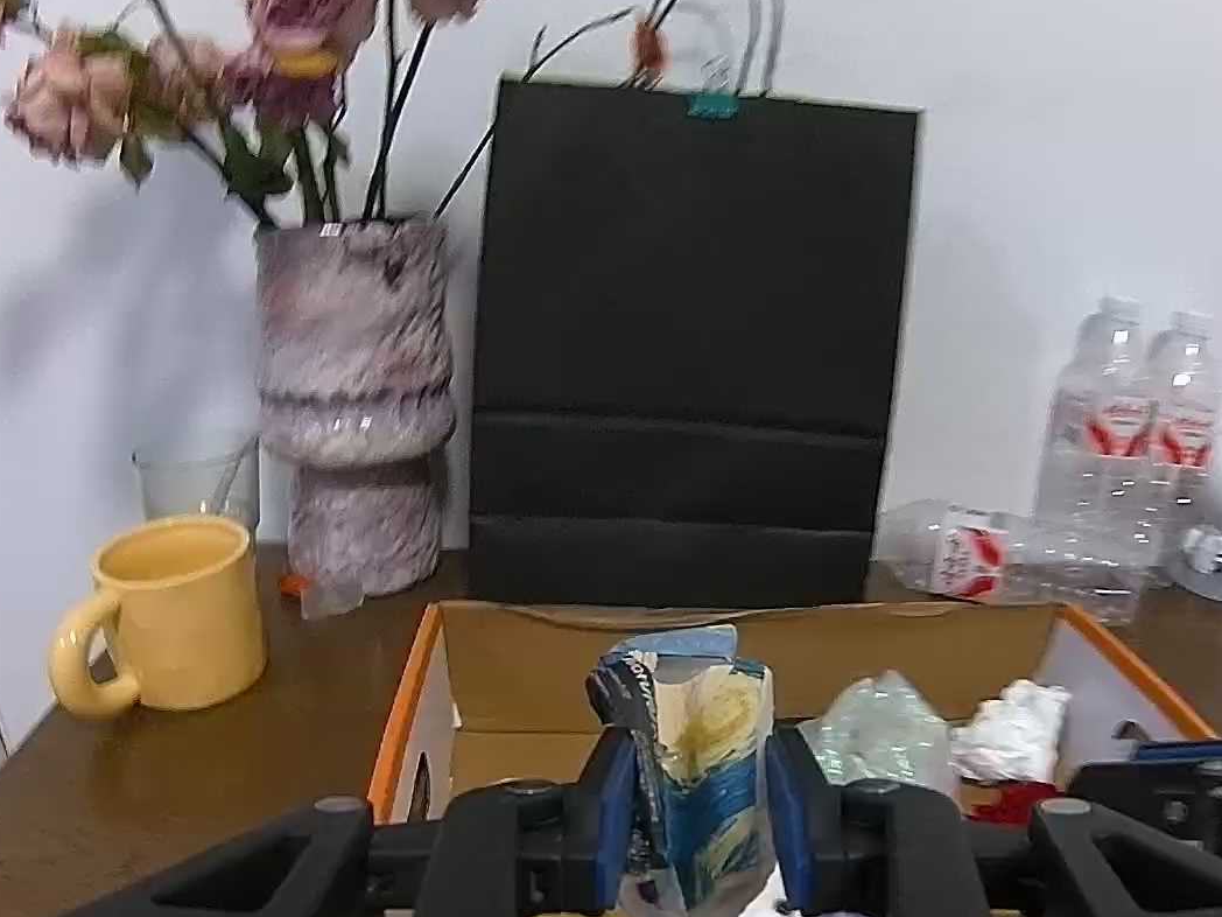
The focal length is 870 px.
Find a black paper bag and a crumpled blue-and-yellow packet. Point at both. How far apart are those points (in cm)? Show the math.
Black paper bag: at (688, 348), depth ≈ 50.3 cm
Crumpled blue-and-yellow packet: at (700, 779), depth ≈ 13.2 cm
Offset across the image ≈ 14.7 cm
Depth offset = 50.3 - 13.2 = 37.1 cm
Total distance = √(offset across the image² + depth offset²) = √(14.7² + 37.1²) = 39.9 cm
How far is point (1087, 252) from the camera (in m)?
0.606
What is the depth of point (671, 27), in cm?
52.9
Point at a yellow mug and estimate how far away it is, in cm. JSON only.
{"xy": [169, 616], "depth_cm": 38.3}
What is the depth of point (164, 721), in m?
0.392
